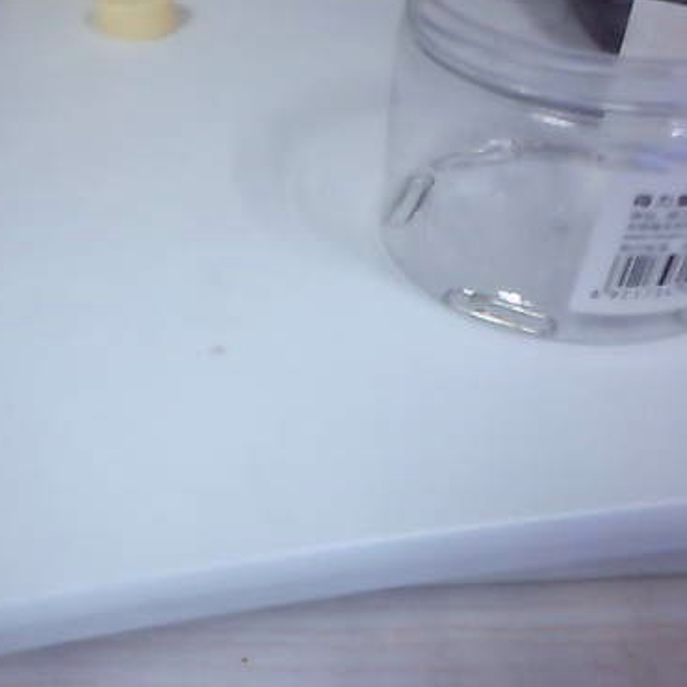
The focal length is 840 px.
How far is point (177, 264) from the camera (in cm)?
23.1
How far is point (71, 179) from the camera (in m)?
0.265
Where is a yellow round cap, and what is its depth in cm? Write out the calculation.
Pixel: (134, 6)
Edges: (95, 8), (175, 8)
Size in pixels = 175 - 95 = 80 px
Physical size: about 3.2 cm
Depth = focal length * physical size / size in pixels = 840 * 3.2 / 80 = 33.6 cm
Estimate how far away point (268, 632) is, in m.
0.213
